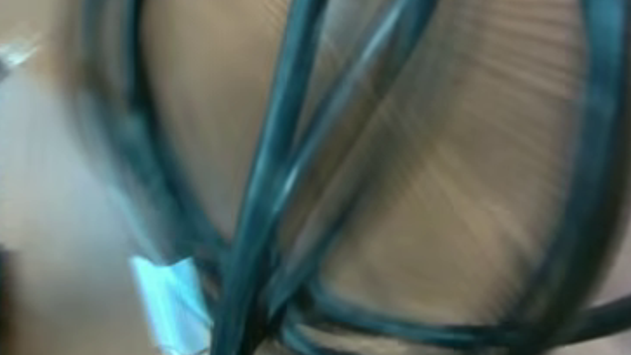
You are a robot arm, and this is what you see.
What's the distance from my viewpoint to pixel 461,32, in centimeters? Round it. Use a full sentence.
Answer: The distance from the camera to pixel 461,32 is 40 centimeters.
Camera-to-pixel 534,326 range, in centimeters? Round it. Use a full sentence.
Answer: The distance between the lens and pixel 534,326 is 27 centimeters.
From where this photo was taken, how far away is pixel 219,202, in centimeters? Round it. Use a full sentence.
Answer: Pixel 219,202 sits 42 centimeters from the camera.
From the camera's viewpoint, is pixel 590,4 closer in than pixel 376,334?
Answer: No.
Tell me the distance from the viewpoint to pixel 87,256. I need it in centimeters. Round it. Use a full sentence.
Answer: The photo places pixel 87,256 at a depth of 46 centimeters.
